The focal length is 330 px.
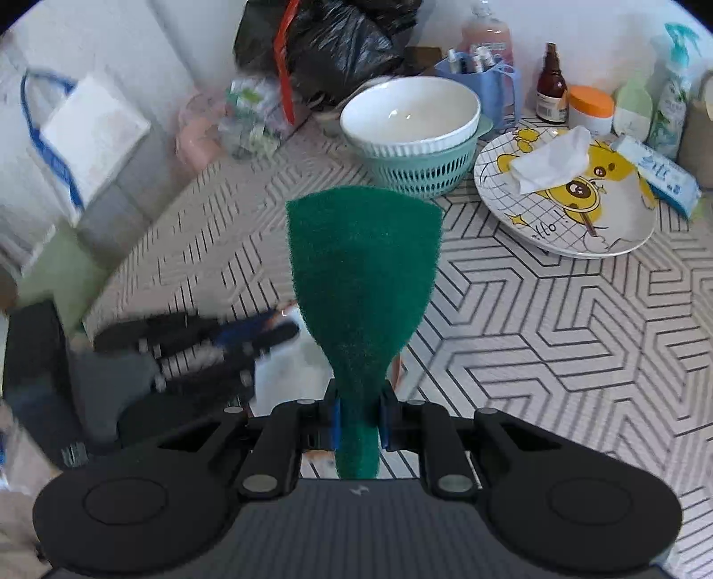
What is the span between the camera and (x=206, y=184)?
54.4 cm

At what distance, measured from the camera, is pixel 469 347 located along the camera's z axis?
0.846 ft

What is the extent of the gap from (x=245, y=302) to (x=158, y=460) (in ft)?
1.03

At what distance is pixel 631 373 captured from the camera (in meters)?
0.20

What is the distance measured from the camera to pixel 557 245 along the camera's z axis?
26.7 cm

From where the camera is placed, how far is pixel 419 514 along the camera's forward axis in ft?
0.16

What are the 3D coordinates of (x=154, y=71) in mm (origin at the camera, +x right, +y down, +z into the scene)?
(-576, -671, 626)

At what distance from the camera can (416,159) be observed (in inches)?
10.84

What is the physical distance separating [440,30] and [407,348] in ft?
1.55

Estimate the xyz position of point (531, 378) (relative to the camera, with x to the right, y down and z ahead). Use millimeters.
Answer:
(135, 54, 229)

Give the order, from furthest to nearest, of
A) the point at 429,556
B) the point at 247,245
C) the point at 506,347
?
1. the point at 247,245
2. the point at 506,347
3. the point at 429,556

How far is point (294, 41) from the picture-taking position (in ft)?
1.13

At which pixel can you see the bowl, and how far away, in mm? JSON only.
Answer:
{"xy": [290, 370], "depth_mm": 296}

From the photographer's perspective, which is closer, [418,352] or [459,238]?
[418,352]

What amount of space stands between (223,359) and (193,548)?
0.558 feet

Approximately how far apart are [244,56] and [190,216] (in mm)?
297

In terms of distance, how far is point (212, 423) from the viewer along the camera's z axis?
80mm

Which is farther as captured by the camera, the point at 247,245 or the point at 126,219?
the point at 126,219
